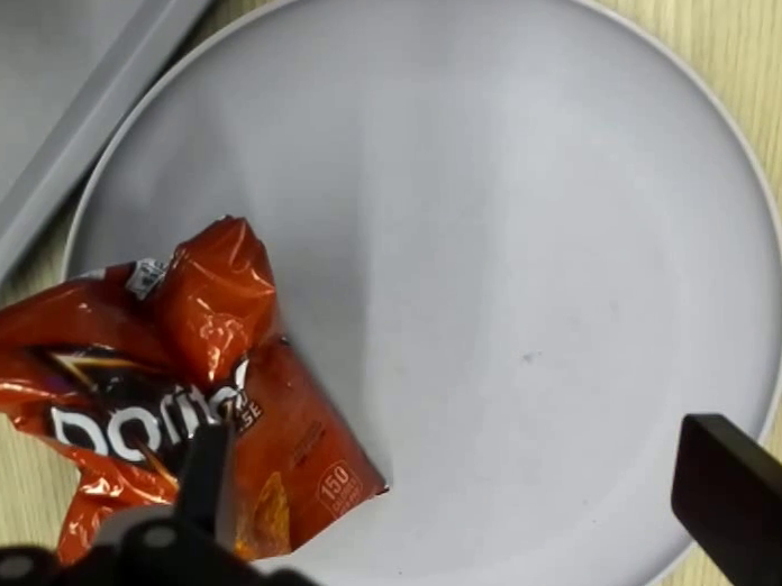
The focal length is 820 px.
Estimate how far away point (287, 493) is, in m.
0.285
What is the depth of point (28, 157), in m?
0.298
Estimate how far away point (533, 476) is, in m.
0.326
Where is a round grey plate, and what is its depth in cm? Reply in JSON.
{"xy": [530, 245], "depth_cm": 29.9}
